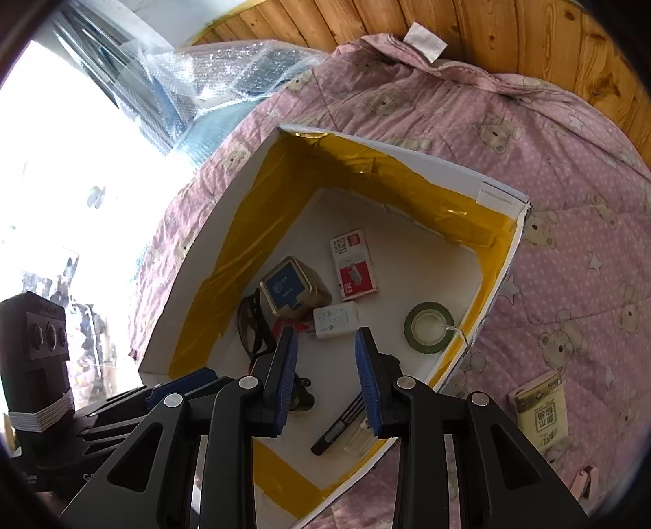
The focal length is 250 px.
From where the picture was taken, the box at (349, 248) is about 26.1 centimetres away.
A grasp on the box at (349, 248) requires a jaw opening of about 3.7 centimetres.
